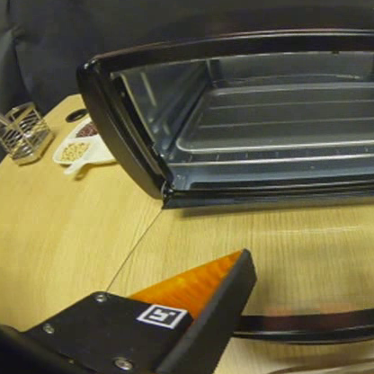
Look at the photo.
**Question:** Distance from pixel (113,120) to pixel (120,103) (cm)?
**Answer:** 1.5 cm

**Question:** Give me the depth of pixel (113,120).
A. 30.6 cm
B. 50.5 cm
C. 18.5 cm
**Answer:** C

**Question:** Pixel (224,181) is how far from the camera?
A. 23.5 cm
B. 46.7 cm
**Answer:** A

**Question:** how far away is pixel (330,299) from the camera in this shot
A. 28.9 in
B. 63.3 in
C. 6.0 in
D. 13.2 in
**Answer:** C

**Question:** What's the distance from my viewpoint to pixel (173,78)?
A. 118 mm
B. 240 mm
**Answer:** B

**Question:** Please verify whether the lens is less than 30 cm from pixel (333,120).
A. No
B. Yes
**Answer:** B

